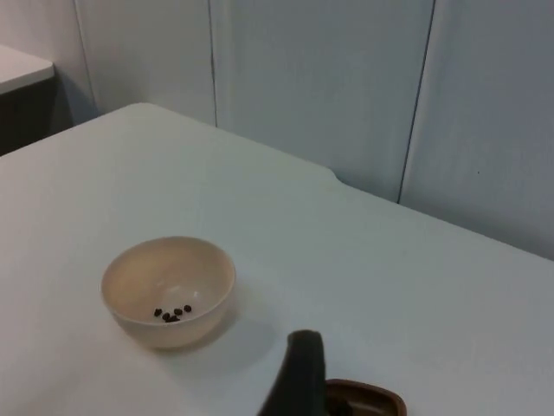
the spot at (531, 165) or the spot at (91, 175) farther away: the spot at (91, 175)
